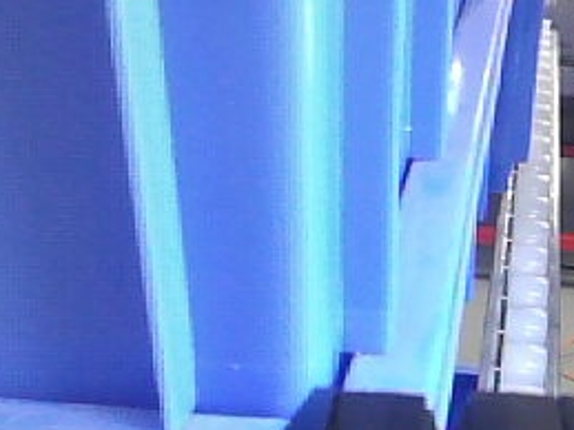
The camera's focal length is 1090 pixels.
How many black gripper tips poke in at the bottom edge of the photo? Two black gripper tips are visible.
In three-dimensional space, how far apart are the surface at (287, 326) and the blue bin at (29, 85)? About 60 millimetres.
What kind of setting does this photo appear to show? It appears to be an industrial or warehouse-like workspace.
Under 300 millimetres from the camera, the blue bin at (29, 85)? Yes.
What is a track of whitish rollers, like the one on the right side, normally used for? It is normally used to let boxes or containers slide along easily.
